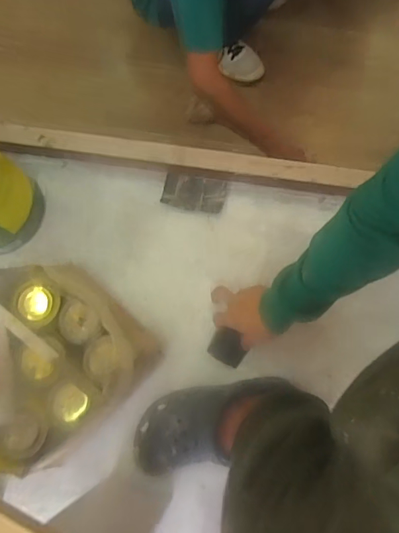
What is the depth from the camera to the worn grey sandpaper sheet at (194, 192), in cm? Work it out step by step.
Opposite edges: (162, 188), (226, 199)
Real size across the line of sight ≈ 11.6 cm
Apparent size = √((226 - 162)² + (199 - 188)²) = 65 px
Focal length ≈ 430 px
Depth = focal length × real size / apparent size = 430 × 11.6 / 65 = 76.7 cm
